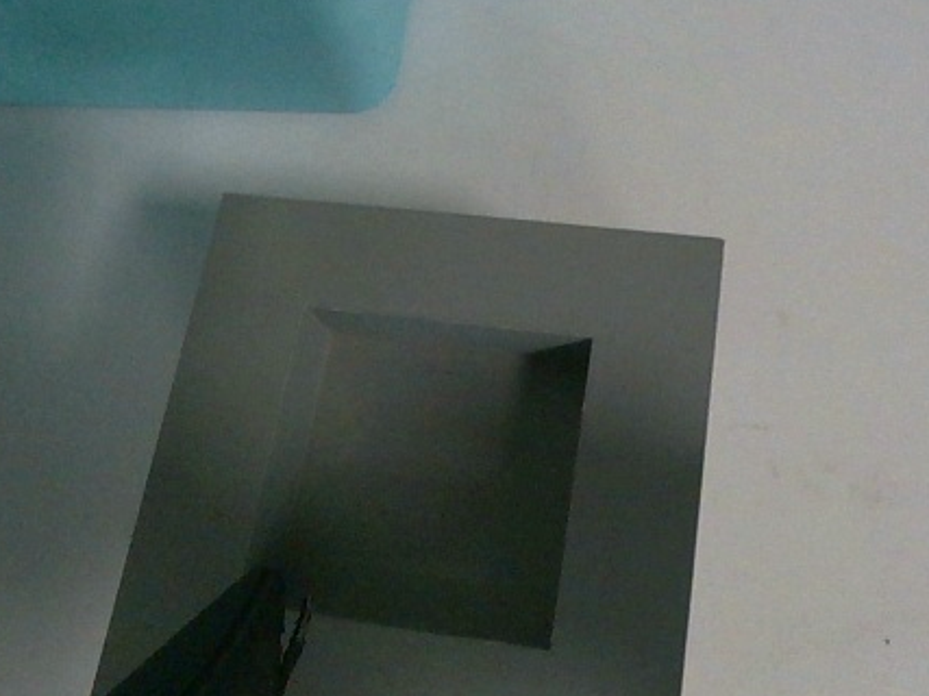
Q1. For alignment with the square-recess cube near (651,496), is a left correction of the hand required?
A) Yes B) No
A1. B

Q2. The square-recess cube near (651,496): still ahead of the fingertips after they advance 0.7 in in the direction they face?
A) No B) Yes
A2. B

